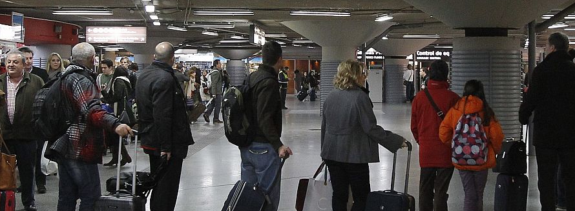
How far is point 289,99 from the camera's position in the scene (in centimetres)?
4530

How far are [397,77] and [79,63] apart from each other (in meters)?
36.6

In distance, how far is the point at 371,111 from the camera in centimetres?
547

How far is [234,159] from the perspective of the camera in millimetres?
12650

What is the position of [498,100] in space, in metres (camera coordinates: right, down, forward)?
(3.57, -0.08, 13.74)

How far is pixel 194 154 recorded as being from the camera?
13.5 m

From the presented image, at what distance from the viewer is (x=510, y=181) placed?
21.1ft

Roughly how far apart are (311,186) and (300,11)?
52.4 feet

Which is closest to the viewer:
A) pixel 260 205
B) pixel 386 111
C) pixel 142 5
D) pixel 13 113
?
pixel 260 205

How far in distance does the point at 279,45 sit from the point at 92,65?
1.38 meters

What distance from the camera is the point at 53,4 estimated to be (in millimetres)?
19762

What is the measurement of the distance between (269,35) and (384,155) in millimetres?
25023

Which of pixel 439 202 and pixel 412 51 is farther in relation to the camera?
pixel 412 51

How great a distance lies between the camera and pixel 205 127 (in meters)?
21.0

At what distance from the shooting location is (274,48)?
5636 mm

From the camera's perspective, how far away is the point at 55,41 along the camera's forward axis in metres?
26.2

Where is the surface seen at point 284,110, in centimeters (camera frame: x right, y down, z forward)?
(-10, 19, 3020)

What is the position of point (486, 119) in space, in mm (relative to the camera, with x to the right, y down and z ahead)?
(1478, 105, 6011)

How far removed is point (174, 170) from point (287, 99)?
1548 inches

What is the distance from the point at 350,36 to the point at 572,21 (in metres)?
6.93

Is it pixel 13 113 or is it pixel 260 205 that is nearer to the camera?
pixel 260 205

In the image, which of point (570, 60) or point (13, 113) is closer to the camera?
point (570, 60)

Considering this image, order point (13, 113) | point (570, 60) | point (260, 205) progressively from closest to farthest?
1. point (260, 205)
2. point (570, 60)
3. point (13, 113)
